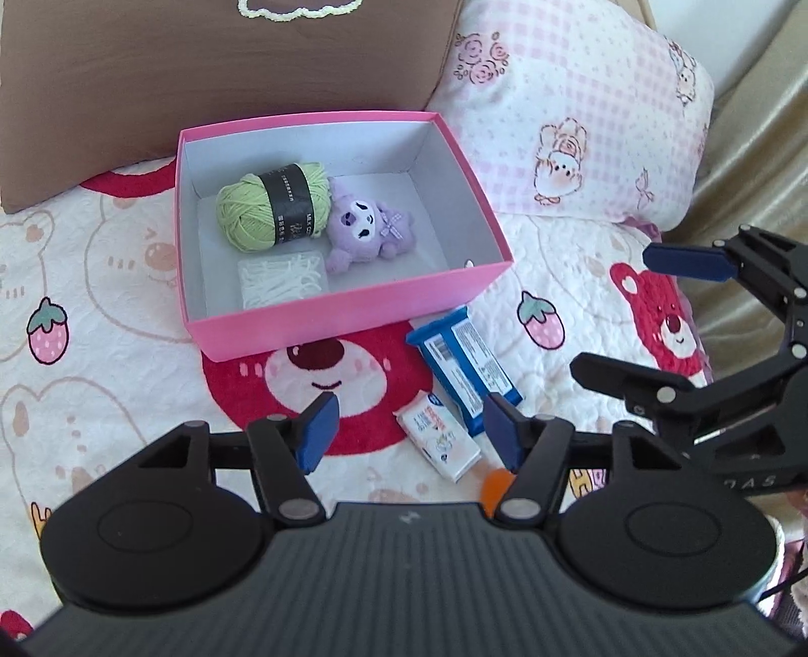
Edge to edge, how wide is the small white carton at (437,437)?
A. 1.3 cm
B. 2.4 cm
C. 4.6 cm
C. 4.6 cm
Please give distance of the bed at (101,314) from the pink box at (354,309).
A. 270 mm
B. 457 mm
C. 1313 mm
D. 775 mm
A. 270 mm
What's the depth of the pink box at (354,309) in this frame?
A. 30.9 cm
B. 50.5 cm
A. 30.9 cm
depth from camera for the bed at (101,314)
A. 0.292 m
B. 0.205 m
A. 0.292 m
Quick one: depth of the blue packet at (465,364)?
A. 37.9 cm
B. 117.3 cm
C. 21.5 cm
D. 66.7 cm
A. 37.9 cm
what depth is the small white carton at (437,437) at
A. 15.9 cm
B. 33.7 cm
B. 33.7 cm
